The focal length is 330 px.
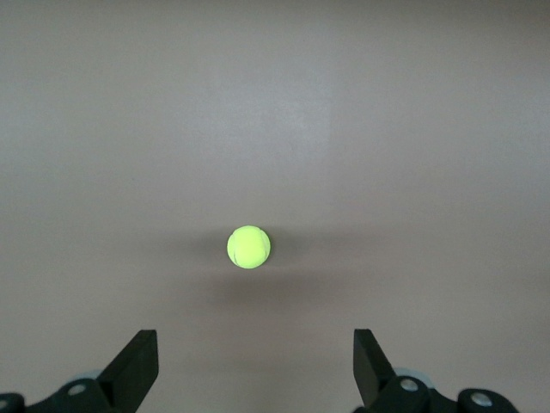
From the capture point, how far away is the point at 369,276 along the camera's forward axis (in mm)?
543

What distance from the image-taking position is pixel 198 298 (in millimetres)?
540

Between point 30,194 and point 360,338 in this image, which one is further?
point 30,194

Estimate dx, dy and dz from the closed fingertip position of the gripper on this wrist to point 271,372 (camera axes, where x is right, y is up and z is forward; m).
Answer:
(0.001, -0.212, 0.395)

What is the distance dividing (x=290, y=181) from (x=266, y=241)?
0.332 feet

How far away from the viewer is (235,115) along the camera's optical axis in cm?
50.3

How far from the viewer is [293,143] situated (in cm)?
51.0

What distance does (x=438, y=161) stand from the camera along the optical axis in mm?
519

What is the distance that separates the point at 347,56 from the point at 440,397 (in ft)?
1.589

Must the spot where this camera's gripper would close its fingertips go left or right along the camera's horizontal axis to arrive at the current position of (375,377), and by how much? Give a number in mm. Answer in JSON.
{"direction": "right", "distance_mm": 44}

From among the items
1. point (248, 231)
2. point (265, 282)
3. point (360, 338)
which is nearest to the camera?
point (360, 338)

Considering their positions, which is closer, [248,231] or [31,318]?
[248,231]

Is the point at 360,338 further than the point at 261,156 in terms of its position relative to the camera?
No

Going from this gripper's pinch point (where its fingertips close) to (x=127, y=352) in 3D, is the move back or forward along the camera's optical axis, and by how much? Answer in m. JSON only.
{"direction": "back", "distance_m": 0.037}

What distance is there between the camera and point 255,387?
0.562 m

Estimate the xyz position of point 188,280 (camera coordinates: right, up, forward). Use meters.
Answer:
(-0.143, -0.112, 0.535)

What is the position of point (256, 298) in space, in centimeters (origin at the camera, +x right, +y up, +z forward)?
(-3.4, -14.3, 54.2)

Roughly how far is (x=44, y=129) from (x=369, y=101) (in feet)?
1.622

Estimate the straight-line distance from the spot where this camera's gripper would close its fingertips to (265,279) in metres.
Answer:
0.377

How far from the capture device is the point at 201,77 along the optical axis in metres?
0.495

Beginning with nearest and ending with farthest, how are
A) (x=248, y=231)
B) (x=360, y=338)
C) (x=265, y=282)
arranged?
(x=360, y=338) < (x=248, y=231) < (x=265, y=282)

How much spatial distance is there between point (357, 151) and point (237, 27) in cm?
25.6

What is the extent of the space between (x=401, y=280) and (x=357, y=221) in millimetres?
125

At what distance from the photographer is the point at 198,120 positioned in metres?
0.503

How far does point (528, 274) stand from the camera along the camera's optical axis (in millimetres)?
546

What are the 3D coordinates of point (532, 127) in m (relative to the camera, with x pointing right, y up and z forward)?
(0.397, 0.128, 0.514)

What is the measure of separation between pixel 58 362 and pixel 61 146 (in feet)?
1.168
